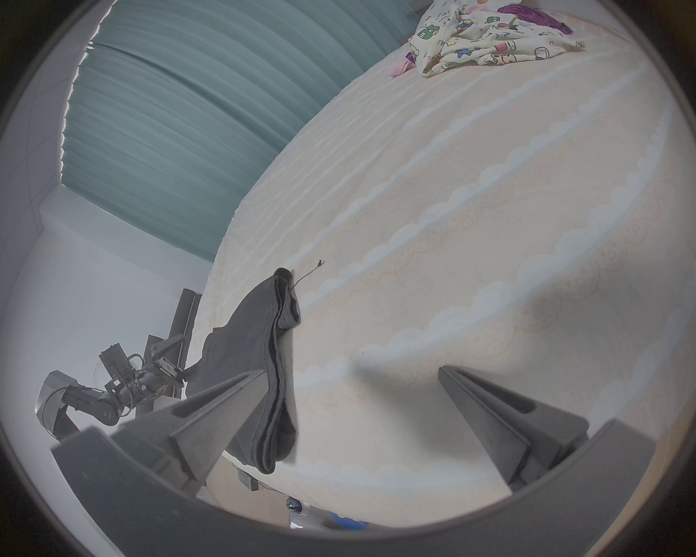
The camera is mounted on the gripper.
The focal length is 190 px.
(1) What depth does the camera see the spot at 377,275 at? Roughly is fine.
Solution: 0.14 m.
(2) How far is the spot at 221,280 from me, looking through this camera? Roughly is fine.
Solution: 0.55 m.
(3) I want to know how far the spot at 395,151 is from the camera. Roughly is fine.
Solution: 0.19 m.
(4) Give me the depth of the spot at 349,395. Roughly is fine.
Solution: 0.12 m.
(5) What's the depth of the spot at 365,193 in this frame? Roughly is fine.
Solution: 0.20 m.
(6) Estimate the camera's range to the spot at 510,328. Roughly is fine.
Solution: 0.07 m.
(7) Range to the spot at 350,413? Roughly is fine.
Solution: 0.11 m.
